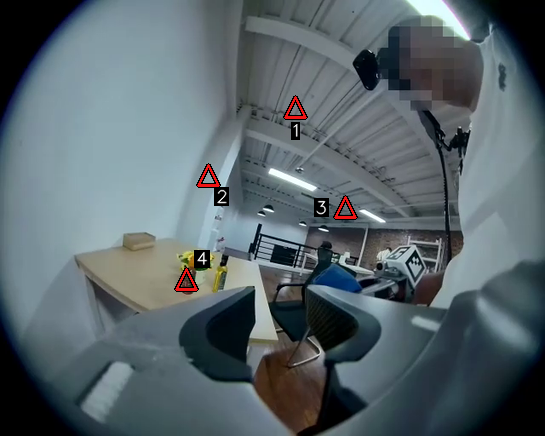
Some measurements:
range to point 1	154 cm.
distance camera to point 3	426 cm.
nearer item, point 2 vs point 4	Point 4.
